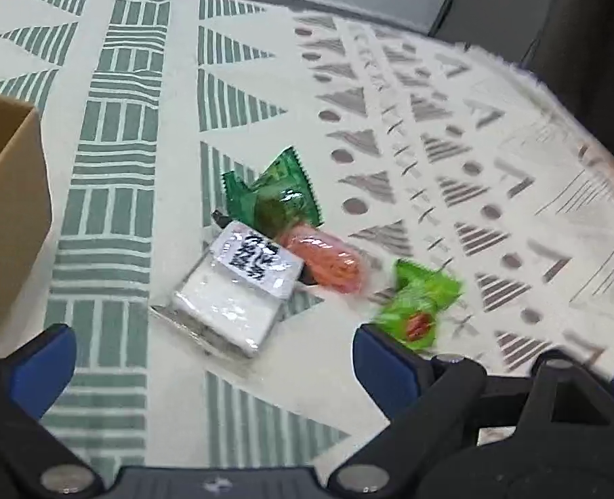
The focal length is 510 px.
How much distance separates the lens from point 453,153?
0.420 m

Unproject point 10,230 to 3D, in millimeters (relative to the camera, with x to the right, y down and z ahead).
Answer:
(-124, -6, 186)

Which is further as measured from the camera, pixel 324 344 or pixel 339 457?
pixel 324 344

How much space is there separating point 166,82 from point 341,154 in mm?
149

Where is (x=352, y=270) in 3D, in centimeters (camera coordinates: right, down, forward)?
(2.7, 1.2, 29.8)

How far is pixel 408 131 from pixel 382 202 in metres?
0.096

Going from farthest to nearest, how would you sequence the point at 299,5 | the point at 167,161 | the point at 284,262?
1. the point at 299,5
2. the point at 167,161
3. the point at 284,262

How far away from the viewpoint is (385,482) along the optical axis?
0.064m

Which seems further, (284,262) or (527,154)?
(527,154)

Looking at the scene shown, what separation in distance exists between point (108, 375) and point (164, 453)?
0.155ft

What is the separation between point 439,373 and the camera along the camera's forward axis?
10.6cm

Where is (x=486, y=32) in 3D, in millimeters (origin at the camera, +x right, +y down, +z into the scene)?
(536, -596, 1282)

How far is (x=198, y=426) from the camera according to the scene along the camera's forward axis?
225 millimetres

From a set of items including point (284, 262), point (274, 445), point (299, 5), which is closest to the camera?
point (274, 445)

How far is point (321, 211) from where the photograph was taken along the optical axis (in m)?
0.335

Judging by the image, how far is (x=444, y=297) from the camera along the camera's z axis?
0.975 ft

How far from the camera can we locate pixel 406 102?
44.4 cm

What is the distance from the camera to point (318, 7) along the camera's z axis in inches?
56.37

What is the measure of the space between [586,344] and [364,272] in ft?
0.623

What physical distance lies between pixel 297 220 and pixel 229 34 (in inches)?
9.23

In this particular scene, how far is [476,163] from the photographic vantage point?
1.377ft

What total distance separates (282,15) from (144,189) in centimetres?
28.6
